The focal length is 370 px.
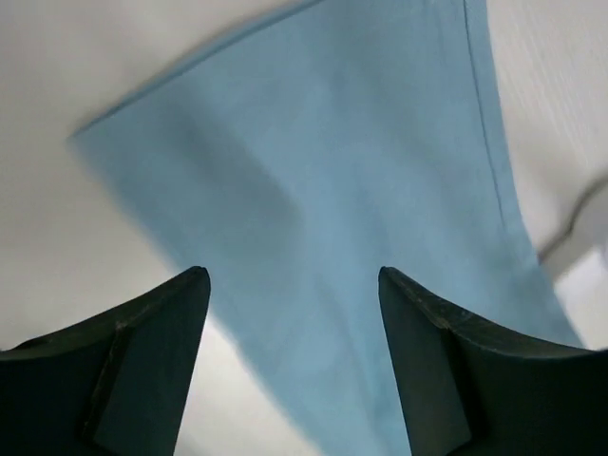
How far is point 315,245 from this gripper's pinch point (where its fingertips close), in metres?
0.07

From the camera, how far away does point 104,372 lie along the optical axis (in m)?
0.07

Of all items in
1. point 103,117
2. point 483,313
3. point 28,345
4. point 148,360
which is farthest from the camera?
point 483,313

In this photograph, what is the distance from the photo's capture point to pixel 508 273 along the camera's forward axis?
0.811ft

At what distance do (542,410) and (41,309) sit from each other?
0.24 m

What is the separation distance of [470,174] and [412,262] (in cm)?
6.5

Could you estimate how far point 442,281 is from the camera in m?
0.24

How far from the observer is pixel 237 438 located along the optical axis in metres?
0.27

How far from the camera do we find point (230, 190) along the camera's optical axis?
7.97 inches

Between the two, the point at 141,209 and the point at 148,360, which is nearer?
the point at 148,360

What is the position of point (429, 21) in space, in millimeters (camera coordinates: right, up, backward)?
(64, 110, -191)

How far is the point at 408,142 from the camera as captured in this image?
21.3cm

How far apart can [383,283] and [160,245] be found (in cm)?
13.0

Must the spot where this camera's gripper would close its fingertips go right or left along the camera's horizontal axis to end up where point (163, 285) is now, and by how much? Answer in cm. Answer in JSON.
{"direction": "left", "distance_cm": 4.0}

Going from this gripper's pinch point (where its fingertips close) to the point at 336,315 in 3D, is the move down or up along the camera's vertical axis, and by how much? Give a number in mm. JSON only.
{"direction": "down", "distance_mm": 36}

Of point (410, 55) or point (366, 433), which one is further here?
point (366, 433)

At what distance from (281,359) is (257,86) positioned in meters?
0.17

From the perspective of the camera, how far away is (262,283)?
0.22 meters

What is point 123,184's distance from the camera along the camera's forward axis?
0.629 feet

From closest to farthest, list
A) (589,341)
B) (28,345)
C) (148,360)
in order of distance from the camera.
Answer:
(28,345) < (148,360) < (589,341)

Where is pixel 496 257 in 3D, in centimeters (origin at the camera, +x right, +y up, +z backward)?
(12.6, -1.6, -24.5)

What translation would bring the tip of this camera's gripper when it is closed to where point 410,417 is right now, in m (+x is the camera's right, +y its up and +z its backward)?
(0.036, -0.037, 0.043)

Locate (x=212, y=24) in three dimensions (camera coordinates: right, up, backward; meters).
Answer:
(-0.045, 0.099, -0.175)

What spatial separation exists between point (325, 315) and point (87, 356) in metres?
0.18

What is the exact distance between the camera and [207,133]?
191 mm

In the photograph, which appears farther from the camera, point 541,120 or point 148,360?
point 541,120

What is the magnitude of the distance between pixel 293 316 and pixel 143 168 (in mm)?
122
